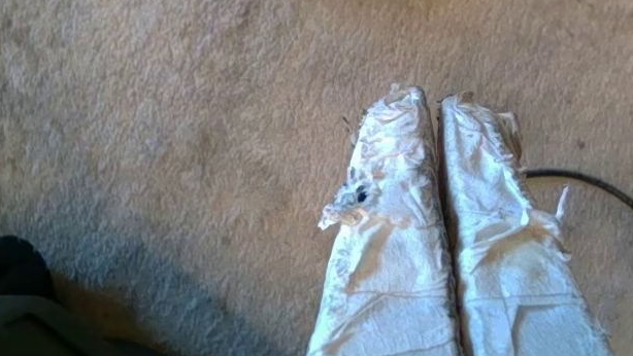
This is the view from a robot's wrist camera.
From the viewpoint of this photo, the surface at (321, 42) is 52 cm away.
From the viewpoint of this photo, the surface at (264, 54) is 52 cm away.
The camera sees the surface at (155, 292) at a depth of 57 cm.
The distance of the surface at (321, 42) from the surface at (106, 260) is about 25 cm.
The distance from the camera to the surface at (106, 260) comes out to 57 cm.
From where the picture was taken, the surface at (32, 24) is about 55 cm away.
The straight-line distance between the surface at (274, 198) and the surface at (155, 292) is 13 cm.
